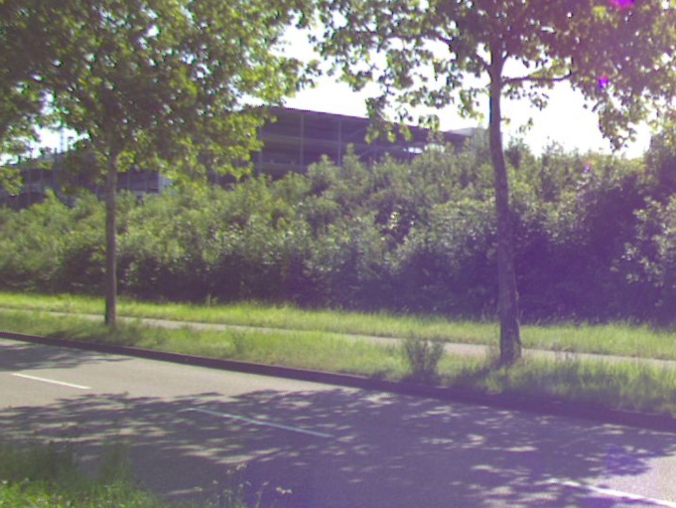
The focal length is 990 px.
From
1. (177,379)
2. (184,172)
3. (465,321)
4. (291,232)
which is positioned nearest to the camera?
(177,379)

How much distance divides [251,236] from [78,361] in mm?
23119

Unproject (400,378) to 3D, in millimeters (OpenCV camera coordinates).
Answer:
(909, 1733, 14380)

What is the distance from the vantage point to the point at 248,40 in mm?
26892

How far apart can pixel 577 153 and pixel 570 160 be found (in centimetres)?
34

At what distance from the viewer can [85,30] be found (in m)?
29.8

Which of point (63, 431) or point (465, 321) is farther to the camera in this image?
point (465, 321)

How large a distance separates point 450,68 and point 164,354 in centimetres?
775

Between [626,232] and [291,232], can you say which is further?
[291,232]

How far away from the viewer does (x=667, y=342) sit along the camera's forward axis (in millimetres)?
20405

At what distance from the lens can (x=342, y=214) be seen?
45.0 m

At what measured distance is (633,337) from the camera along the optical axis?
73.0 feet

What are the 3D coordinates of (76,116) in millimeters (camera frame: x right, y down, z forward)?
(-6659, -3518, 28344)

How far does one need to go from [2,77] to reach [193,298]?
805 inches

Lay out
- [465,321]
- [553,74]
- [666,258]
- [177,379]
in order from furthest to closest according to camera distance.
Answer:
[465,321], [666,258], [553,74], [177,379]

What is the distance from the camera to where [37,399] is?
1429 cm

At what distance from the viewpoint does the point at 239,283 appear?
42712 mm

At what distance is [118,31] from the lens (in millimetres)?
25647

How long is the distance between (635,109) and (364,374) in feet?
22.3

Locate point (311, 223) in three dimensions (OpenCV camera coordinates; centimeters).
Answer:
(-106, -133, 4562)

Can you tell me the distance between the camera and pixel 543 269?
2942cm

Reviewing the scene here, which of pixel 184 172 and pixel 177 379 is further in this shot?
pixel 184 172

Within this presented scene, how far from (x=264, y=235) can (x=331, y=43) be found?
26.5m
